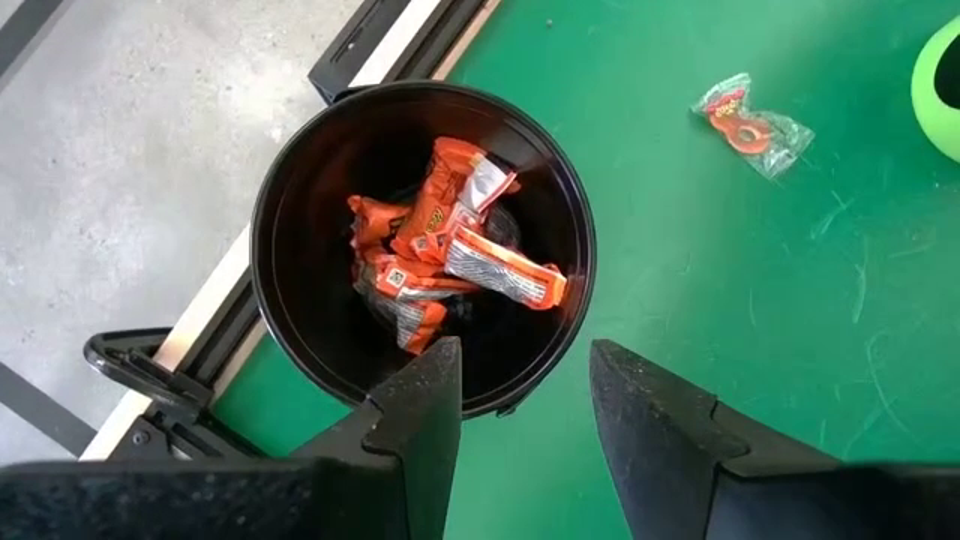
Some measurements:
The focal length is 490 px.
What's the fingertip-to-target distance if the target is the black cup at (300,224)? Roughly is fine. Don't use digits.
Seventeen centimetres
